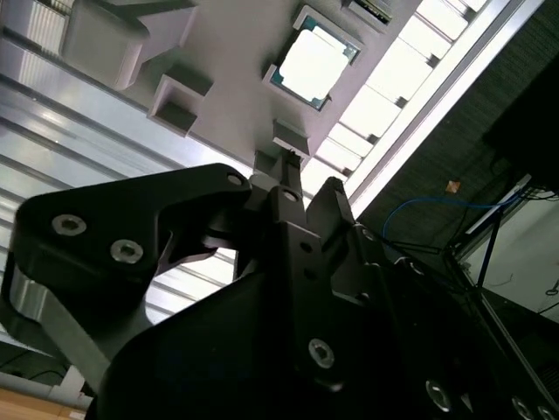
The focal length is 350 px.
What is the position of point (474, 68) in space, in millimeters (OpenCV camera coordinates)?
(163, -115, 283)

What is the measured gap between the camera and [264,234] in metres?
0.107

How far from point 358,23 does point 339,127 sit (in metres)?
0.085

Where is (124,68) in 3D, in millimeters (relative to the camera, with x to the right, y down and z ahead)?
(-67, -61, 150)

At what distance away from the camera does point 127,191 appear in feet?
0.286

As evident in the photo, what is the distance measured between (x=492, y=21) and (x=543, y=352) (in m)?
1.870

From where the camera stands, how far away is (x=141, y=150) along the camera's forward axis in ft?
1.068

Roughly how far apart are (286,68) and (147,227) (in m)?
0.222

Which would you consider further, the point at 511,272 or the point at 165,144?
the point at 511,272

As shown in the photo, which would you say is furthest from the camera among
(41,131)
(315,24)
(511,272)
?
(511,272)

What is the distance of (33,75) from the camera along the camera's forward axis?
28.9 cm

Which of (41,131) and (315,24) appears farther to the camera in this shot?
(41,131)

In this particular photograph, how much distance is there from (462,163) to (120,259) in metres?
1.337

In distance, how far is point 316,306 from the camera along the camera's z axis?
2.96 inches

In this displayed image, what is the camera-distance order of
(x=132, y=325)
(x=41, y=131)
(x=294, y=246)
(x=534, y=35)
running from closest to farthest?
(x=132, y=325) → (x=294, y=246) → (x=41, y=131) → (x=534, y=35)

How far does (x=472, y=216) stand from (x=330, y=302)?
4.737ft

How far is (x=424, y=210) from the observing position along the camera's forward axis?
1.312 meters

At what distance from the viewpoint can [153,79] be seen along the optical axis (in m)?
0.286

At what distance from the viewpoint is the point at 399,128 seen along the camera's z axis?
0.312 metres

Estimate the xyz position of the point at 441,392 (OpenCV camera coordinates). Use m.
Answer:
(0.032, 0.037, 0.068)

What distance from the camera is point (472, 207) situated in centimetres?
130.0

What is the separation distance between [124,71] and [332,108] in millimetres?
187

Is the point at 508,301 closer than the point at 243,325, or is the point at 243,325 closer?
the point at 243,325
